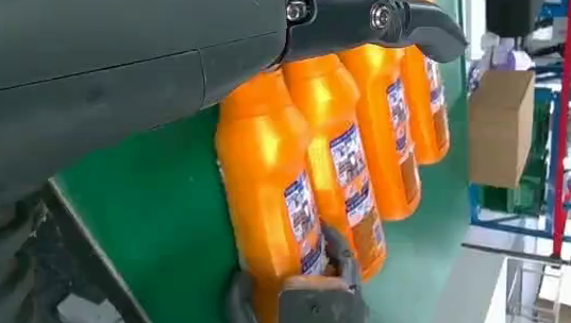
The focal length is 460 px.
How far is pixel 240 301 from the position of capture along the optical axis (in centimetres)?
34.8

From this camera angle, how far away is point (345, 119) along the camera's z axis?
0.394 metres

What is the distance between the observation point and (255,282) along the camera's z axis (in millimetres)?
357

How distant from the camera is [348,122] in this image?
15.75 inches

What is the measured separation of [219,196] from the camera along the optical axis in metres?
0.364

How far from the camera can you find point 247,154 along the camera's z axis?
12.42 inches

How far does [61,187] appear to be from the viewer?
0.870 ft

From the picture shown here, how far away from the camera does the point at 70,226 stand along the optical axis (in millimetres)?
279
